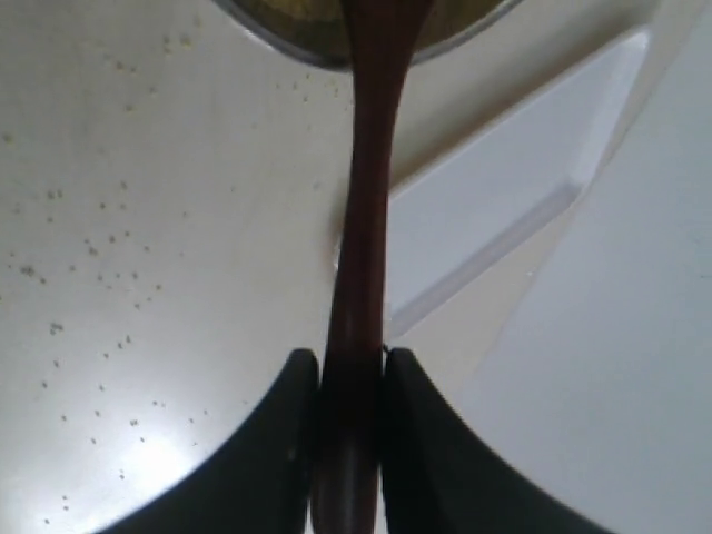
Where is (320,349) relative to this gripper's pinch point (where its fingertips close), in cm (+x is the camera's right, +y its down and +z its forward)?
(-2.3, 4.4, 27.0)

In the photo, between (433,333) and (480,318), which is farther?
(480,318)

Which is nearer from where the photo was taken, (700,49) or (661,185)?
(700,49)

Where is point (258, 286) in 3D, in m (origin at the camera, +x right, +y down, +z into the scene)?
(-0.049, 0.022, 0.283)

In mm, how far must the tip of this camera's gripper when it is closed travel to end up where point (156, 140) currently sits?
114

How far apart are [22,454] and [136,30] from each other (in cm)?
20.5

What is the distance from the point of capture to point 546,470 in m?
0.750

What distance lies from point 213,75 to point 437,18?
8.0cm

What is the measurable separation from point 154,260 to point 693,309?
0.482 m

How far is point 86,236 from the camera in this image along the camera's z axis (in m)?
0.194

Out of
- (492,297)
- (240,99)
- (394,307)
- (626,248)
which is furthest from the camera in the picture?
(492,297)

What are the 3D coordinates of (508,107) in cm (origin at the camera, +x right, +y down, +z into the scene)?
(9.1, -8.0, 32.1)

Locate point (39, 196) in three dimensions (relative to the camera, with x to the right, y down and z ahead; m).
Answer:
(-0.097, -0.015, 0.172)

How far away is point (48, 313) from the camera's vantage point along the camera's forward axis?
20.6cm

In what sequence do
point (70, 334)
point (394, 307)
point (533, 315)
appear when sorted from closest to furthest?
1. point (70, 334)
2. point (394, 307)
3. point (533, 315)

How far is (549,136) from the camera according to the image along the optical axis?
39.2 centimetres

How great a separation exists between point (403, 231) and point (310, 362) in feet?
0.790

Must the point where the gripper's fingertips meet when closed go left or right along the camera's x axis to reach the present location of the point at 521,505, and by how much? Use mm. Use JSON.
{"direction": "right", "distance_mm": 20}

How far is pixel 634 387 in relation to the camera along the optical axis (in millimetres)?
584

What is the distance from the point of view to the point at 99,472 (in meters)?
0.306

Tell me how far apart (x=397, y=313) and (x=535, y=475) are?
48.3 centimetres

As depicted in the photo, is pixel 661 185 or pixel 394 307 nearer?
pixel 394 307

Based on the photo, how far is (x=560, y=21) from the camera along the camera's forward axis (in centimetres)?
29.9

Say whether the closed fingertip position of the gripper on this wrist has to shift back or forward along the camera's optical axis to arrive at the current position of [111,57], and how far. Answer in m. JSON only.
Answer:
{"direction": "forward", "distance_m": 0.037}

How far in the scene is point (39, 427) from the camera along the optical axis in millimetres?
248

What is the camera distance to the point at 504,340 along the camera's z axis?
73.2 cm

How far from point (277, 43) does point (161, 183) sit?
10.6cm
